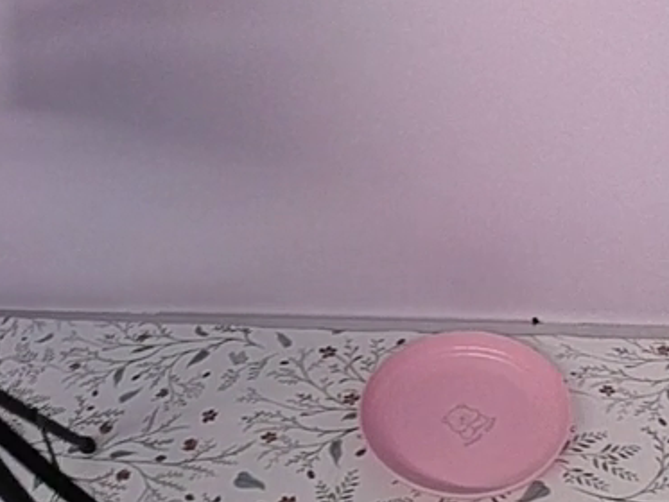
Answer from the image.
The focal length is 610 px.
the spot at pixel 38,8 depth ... 55 centimetres
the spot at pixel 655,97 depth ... 50 centimetres
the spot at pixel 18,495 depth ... 34 centimetres
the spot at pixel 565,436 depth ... 49 centimetres
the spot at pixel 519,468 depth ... 49 centimetres
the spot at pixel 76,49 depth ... 58 centimetres
